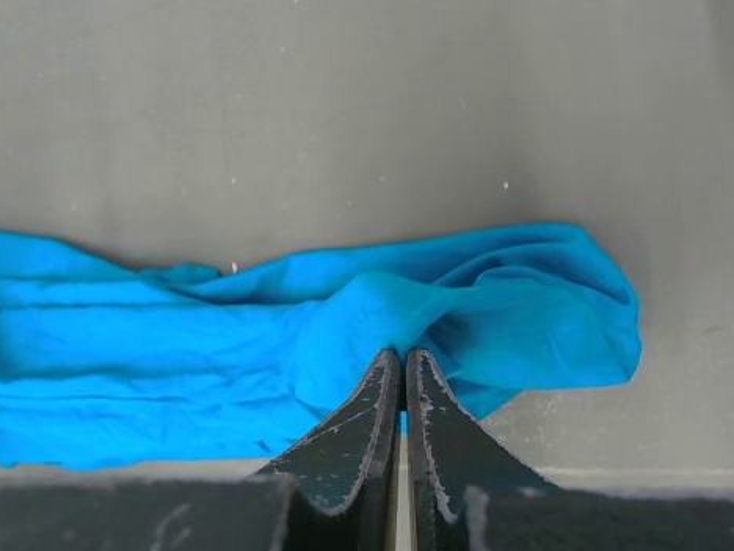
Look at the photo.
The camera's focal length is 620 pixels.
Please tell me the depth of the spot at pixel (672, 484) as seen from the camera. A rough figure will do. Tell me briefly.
Maybe 28 cm.
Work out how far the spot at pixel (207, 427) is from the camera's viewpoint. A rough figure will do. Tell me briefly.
Roughly 35 cm.
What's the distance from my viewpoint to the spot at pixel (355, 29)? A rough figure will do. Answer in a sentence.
Its depth is about 34 cm.
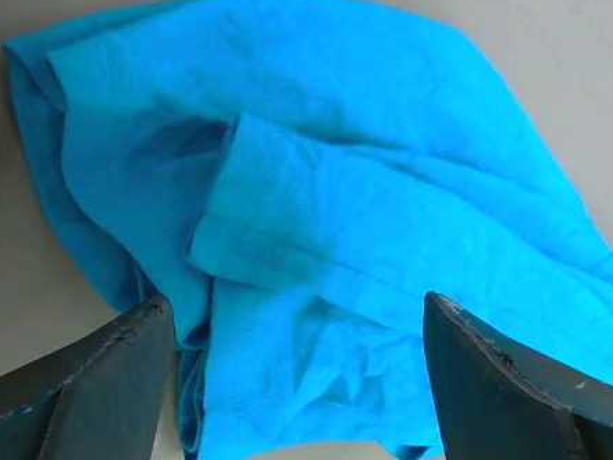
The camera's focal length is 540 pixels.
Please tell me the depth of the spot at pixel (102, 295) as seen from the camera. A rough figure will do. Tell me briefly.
Maybe 15 cm.
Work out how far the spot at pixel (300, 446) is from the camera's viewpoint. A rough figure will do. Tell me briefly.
Roughly 21 cm.
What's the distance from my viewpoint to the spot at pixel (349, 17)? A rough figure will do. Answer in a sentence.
Its depth is about 20 cm.
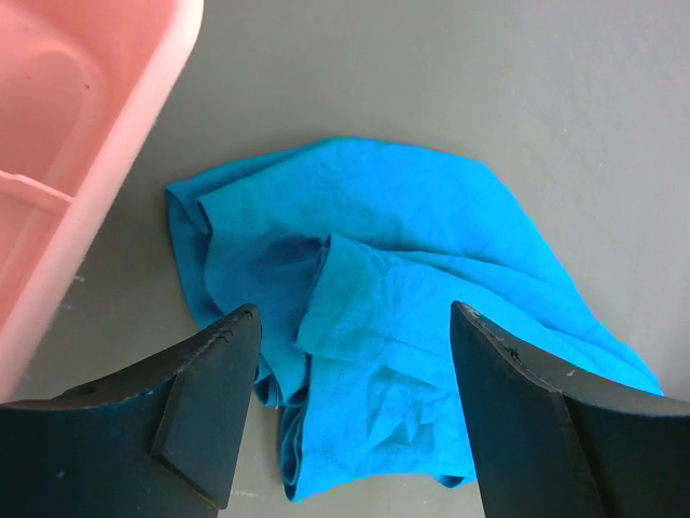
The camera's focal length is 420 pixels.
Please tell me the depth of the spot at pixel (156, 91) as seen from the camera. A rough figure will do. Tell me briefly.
Maybe 8 cm.
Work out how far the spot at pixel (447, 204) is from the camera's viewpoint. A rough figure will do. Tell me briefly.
Roughly 23 cm.
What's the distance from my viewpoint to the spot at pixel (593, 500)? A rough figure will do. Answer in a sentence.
Its depth is about 6 cm.
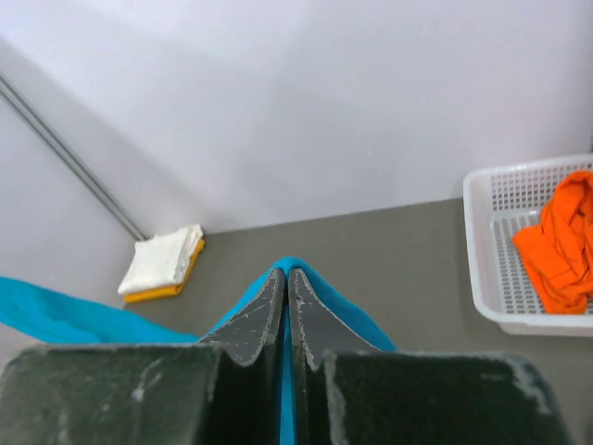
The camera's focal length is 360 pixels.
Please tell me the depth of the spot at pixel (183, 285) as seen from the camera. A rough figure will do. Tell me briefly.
Maybe 98 cm.
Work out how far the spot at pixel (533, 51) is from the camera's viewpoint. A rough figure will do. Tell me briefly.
Roughly 61 cm.
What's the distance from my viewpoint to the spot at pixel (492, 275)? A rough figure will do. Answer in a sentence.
Its depth is about 65 cm.
